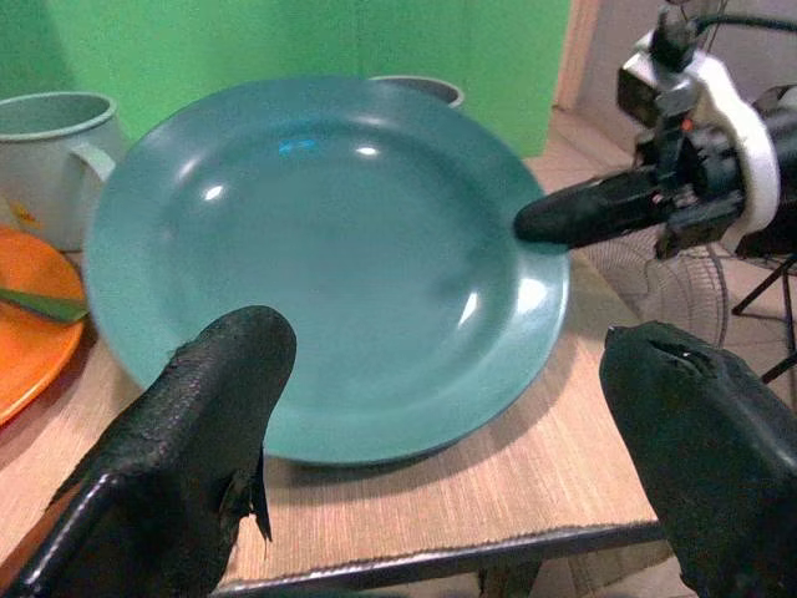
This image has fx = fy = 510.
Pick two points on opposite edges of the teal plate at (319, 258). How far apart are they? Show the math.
Actual size ≈ 21.5 cm
Edge pixels: (128, 156), (536, 374)
Size in the image = √((536 - 128)² + (374 - 156)²) = 463 px
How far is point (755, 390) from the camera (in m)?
0.070
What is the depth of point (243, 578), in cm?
16.7
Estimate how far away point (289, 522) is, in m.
0.184
